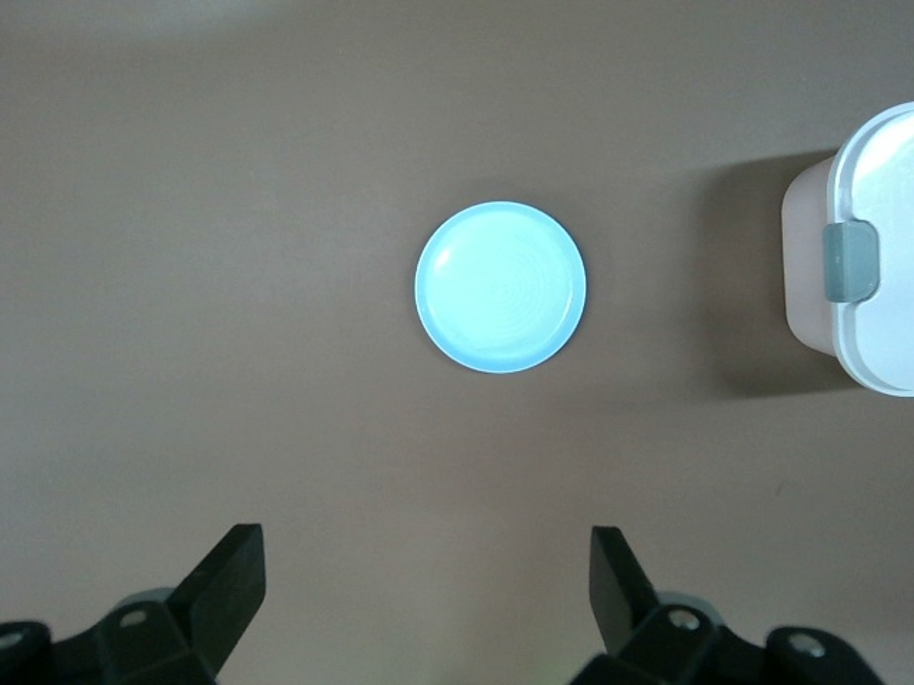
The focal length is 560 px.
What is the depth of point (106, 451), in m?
0.680
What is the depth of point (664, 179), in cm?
59.4
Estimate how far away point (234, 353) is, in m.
0.652
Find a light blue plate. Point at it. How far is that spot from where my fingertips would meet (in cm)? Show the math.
Where the fingertips would meet: pixel (426, 557), depth: about 16.4 cm
Light blue plate: pixel (500, 274), depth: about 61.2 cm
Ahead = object depth - fingertip depth = 61.2 - 16.4 = 44.8 cm
Right of the fingertips: about 5.3 cm
Down from the fingertips: about -14.4 cm
Distance = sqrt(ahead^2 + right^2 + down^2) = sqrt(44.8^2 + 5.3^2 + (-14.4)^2) = 47.4 cm
